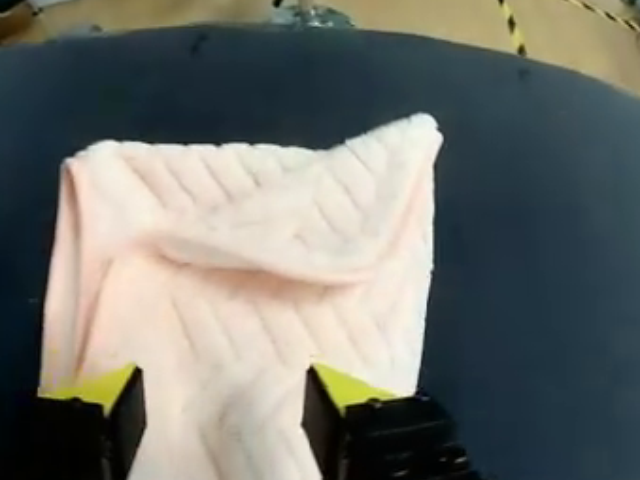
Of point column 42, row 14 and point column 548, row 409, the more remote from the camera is point column 42, row 14.
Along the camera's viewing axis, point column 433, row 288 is 23cm out.
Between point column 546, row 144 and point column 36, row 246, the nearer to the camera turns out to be point column 36, row 246.
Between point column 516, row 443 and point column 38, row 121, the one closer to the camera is point column 516, row 443.
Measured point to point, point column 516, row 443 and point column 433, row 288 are 11cm apart.
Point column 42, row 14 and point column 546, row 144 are 208cm apart.
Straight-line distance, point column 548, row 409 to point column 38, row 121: 43cm.
